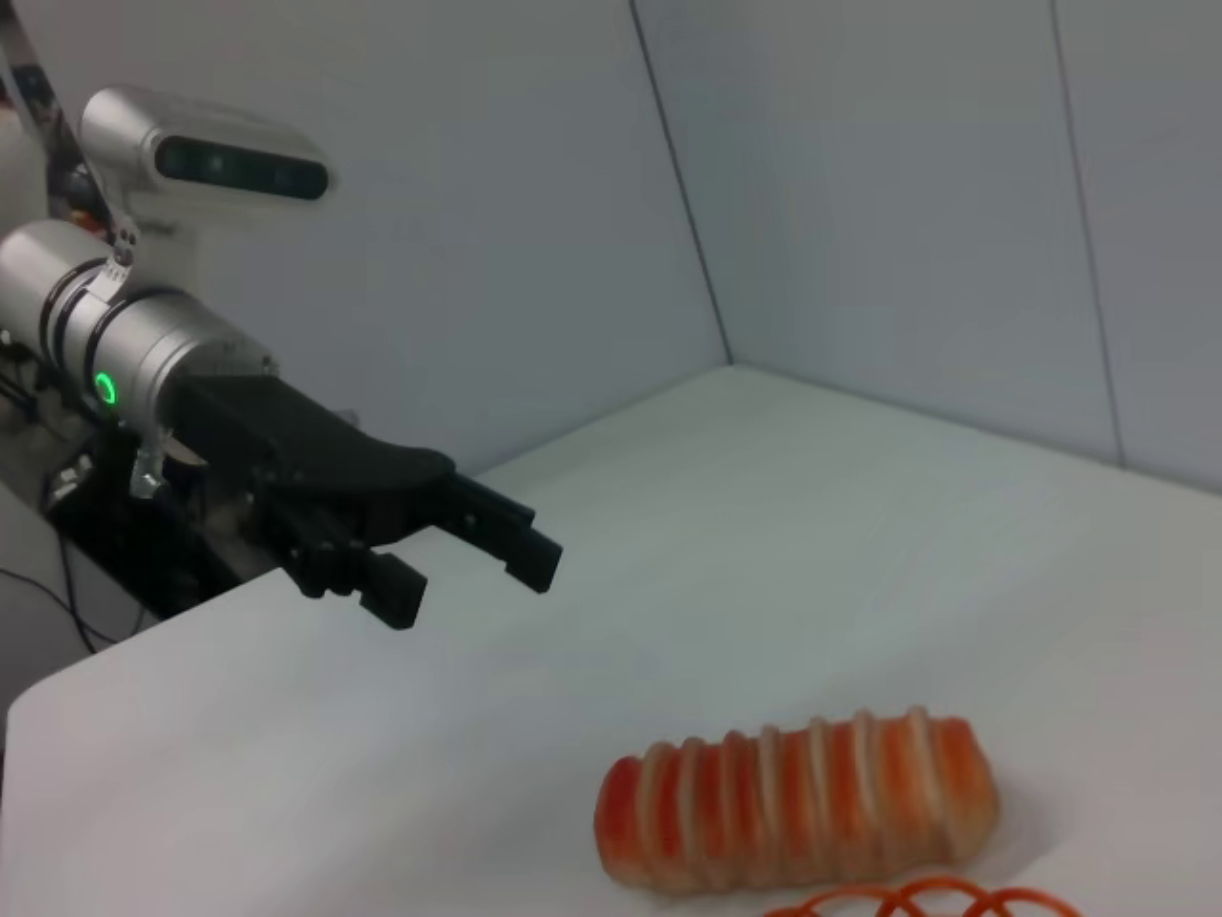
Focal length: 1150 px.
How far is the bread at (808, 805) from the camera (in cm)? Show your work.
Physical size ≈ 14.3 cm
Opposite edges: (597, 838), (993, 777)
Size in the image = √((993 − 597)² + (838 − 777)²) = 401 px
Distance from the camera = focal length × physical size / size in the image = 1150 × 14.3 / 401 = 41.0 cm
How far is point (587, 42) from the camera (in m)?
0.865
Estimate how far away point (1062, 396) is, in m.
0.642
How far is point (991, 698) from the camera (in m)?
0.482
